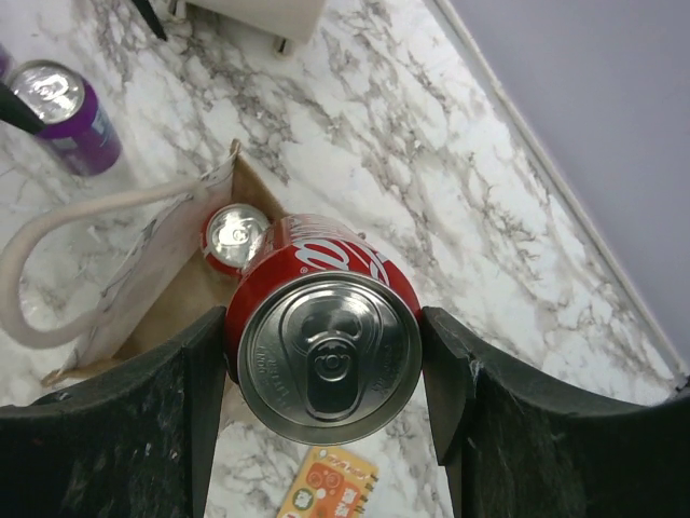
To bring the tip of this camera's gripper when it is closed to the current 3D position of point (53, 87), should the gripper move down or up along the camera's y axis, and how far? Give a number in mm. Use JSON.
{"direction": "up", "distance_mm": 156}

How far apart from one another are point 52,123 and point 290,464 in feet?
1.268

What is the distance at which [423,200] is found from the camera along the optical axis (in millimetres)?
548

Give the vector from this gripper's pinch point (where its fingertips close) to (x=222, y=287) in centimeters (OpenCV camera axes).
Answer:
(-12.7, 1.0, 30.8)

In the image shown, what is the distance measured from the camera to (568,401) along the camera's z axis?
6.6 cm

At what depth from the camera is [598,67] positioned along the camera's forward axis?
512mm

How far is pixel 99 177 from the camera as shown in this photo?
439 millimetres

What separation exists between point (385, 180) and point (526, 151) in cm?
23.3

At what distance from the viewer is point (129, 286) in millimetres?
337

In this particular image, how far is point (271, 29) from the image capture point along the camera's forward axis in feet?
1.463

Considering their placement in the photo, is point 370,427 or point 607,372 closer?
point 370,427

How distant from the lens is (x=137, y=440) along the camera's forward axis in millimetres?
74

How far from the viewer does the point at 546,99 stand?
588mm

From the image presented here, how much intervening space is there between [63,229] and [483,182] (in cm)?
50.4

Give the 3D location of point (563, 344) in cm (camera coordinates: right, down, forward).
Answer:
(29.6, 11.5, 57.8)

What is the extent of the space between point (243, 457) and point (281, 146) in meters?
0.347

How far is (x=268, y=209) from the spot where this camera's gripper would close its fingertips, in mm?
226

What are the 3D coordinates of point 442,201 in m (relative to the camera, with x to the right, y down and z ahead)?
(0.125, -0.078, 0.557)

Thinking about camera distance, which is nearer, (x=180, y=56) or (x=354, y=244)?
(x=354, y=244)

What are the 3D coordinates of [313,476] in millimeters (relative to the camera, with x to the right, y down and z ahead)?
(-36, 228, 447)

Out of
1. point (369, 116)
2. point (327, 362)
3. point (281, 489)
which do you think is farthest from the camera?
point (369, 116)

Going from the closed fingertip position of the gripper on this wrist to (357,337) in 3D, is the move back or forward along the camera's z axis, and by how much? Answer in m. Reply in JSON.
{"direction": "back", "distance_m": 0.030}

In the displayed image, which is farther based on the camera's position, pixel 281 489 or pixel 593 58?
pixel 593 58

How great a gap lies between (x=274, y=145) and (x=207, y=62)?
4.85 inches

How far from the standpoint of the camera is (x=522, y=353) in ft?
1.825

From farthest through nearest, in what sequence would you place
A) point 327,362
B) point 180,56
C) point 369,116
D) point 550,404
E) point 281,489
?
point 369,116
point 180,56
point 281,489
point 327,362
point 550,404

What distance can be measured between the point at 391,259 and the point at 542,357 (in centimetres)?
24.9
